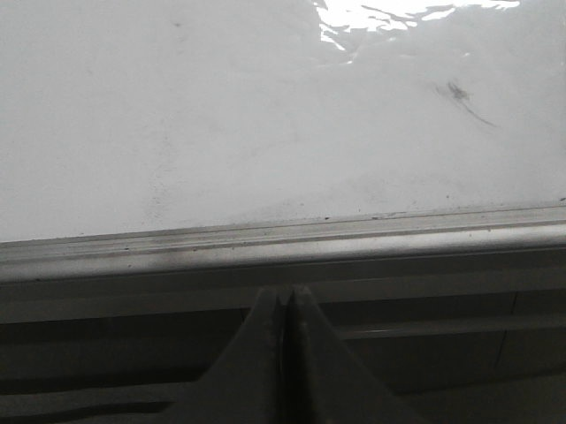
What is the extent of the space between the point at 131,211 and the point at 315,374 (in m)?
0.17

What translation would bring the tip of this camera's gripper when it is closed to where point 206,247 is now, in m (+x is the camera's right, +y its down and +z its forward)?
(-0.037, -0.007, 0.096)

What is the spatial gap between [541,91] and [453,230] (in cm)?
7.9

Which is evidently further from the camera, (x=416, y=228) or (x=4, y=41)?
(x=4, y=41)

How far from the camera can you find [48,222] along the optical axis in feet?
0.73

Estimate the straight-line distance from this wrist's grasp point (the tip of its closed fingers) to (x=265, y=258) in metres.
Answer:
0.09

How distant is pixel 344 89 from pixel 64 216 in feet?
0.51

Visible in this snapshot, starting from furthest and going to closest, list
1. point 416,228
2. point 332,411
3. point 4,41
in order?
1. point 4,41
2. point 416,228
3. point 332,411

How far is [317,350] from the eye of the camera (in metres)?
0.08

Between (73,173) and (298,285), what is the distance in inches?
5.00

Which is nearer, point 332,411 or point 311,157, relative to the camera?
point 332,411

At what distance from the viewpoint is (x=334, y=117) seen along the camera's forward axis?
0.22 meters

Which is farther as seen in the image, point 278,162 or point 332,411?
point 278,162

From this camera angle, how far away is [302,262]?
0.683 feet

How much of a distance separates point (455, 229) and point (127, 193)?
0.16 m

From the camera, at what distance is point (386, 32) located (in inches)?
8.59

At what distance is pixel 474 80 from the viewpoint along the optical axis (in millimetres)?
212

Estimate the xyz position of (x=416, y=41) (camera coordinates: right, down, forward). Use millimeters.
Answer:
(66, -75, 216)

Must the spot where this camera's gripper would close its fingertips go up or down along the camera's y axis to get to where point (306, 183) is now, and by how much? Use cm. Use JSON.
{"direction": "up", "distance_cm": 3.9}

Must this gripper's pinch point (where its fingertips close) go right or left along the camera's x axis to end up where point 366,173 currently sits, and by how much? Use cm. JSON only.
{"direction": "right", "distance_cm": 4.1}

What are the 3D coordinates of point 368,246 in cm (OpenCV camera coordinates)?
(4.0, 2.5, 20.5)

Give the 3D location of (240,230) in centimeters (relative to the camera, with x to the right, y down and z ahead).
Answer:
(-2.1, 1.8, 21.4)

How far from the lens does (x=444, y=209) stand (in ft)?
0.68

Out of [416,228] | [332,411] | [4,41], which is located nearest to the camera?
[332,411]

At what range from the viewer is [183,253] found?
21.2cm

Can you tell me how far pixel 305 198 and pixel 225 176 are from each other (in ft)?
0.14

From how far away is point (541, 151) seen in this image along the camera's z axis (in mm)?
207
